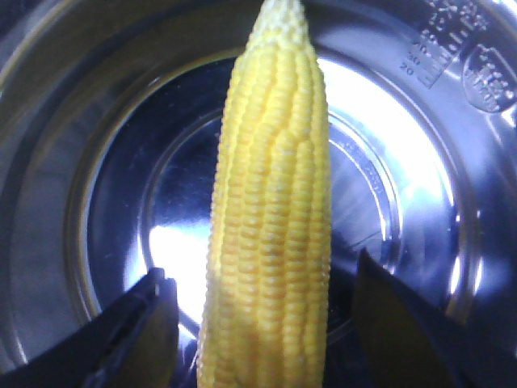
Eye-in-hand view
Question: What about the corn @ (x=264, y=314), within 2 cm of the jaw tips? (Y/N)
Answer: Y

